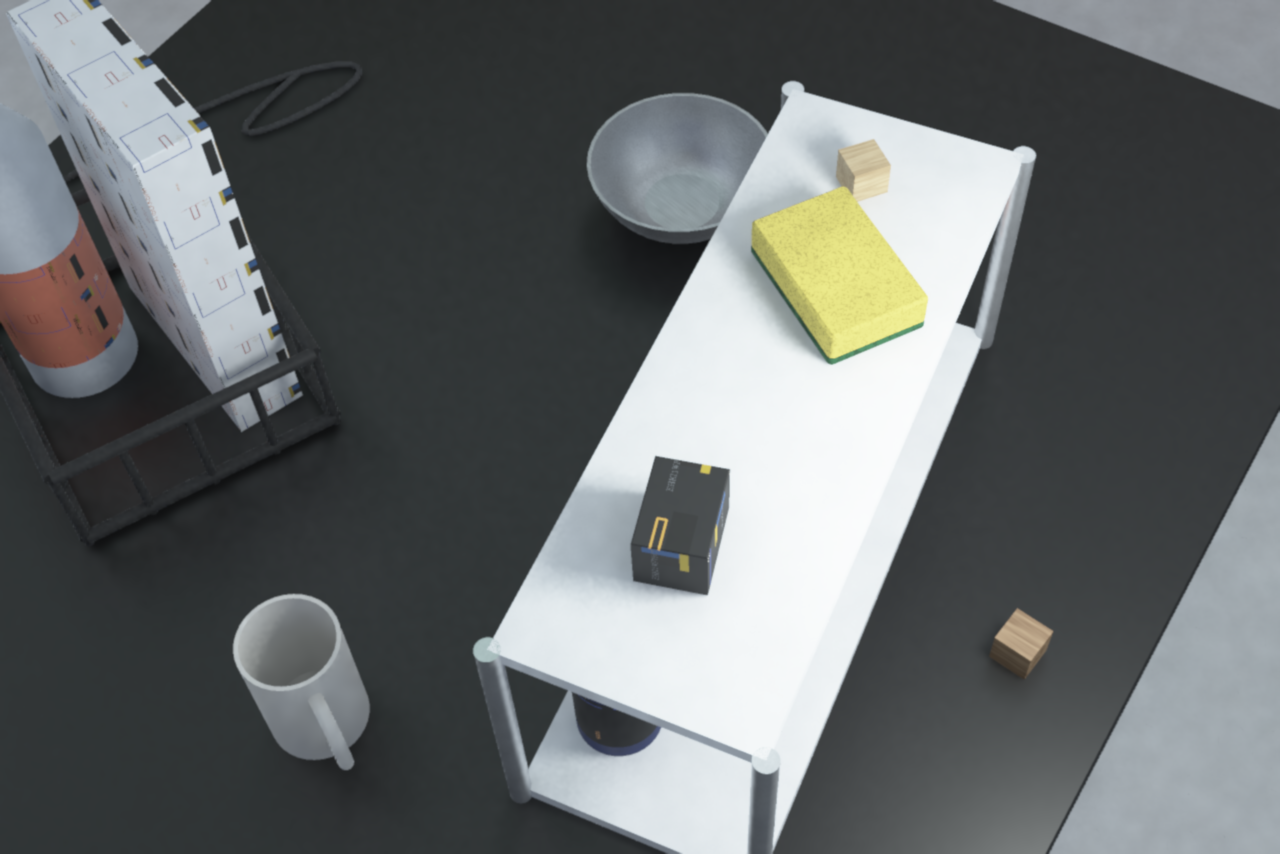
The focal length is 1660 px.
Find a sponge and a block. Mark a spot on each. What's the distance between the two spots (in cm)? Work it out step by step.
Sponge: at (838, 275), depth ~ 106.7 cm
Block: at (863, 170), depth ~ 112.2 cm
Difference across the image ~ 7.9 cm
Depth difference = 112.2 - 106.7 = 5.5 cm
Straight-line distance = sqrt(difference across the image**2 + depth difference**2) = sqrt(7.9**2 + 5.5**2) = 9.6 cm
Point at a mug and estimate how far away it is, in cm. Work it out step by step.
Pixel: (293, 657)
Edges: (258, 704), (355, 665)
Apparent size = sqrt((355 - 258)**2 + (704 - 665)**2) = 105 px
Real size ~ 6.7 cm
Distance = focal length * real size / apparent size = 1660 * 6.7 / 105 = 105.9 cm
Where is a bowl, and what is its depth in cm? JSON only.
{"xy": [673, 164], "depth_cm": 145.0}
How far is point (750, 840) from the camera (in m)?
1.002
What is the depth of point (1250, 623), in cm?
206.3
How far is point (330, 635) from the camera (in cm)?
113.4
